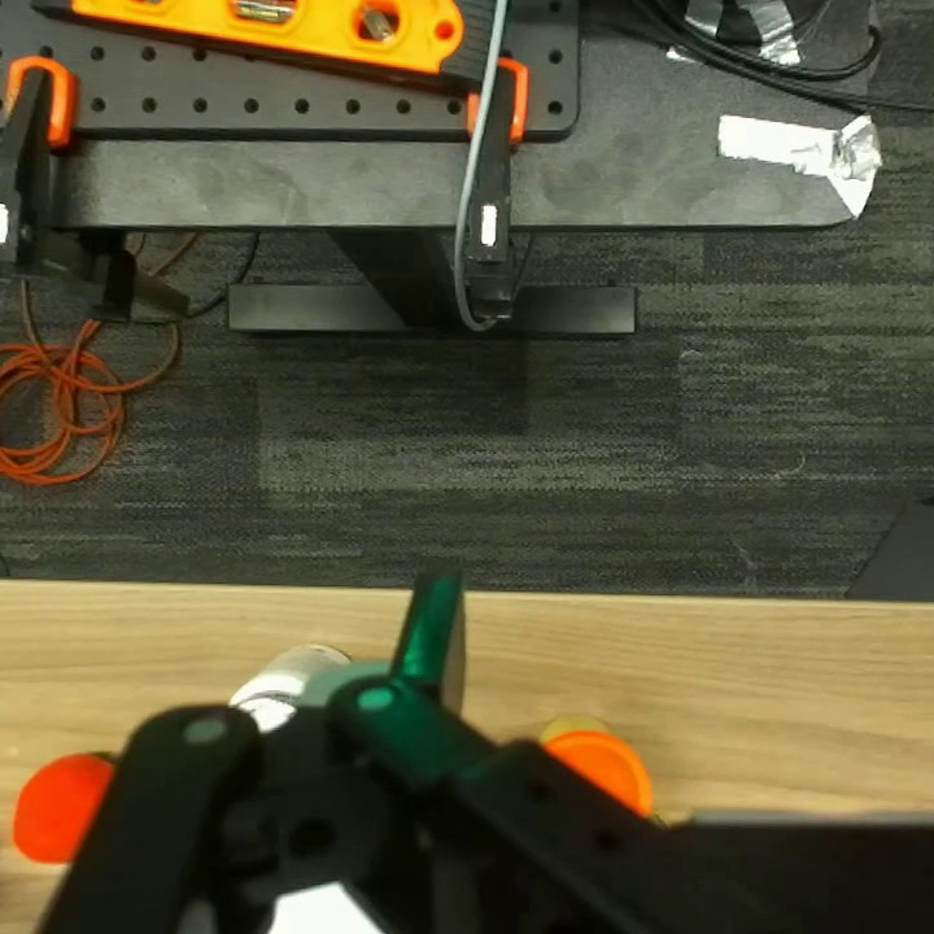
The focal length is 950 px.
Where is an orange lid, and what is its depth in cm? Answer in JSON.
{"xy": [598, 754], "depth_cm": 37.4}
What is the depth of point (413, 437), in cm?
149.1
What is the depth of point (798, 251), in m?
1.50
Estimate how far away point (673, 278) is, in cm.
149.8
